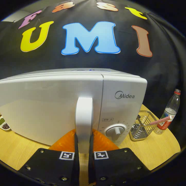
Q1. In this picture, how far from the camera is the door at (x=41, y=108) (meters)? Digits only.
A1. 0.114

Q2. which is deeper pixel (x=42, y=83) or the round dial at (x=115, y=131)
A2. round dial at (x=115, y=131)

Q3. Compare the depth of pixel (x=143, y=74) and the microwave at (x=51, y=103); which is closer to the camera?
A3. microwave at (x=51, y=103)

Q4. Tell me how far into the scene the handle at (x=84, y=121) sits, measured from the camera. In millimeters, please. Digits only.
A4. 95

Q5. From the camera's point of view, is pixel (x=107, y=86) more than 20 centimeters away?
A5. No.

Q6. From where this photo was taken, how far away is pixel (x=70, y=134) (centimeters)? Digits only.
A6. 10.7

